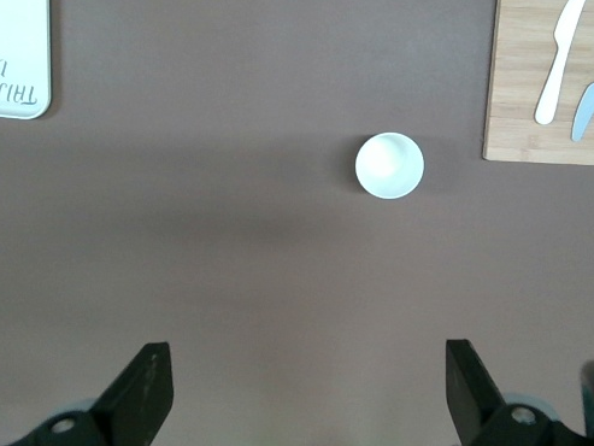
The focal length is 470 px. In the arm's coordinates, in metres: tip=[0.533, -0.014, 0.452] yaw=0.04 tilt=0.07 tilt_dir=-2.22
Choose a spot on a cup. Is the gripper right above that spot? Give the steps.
Cup: at (390, 160)
Spot straight below the gripper: (343, 163)
Gap right in the picture ≈ 0.059 m
Gap up in the picture ≈ 0.007 m
Picture right, in the arm's axes = (cos(yaw), sin(yaw)) = (cos(0.04), sin(0.04)) = (0.999, 0.040)
Picture up, in the arm's axes = (-sin(yaw), cos(yaw)) = (-0.040, 0.999)
Move = gap right × picture right + gap up × picture up = 0.059 × (0.999, 0.040) + 0.007 × (-0.040, 0.999) = (0.059, 0.009) m
New position = tip + move = (0.533, -0.014) + (0.059, 0.009) = (0.592, -0.005) m
Length of the move = √(0.059² + 0.009²) = 0.060 m
Lined up (within 0.02 m)? 0.060 ≥ 0.02, so no
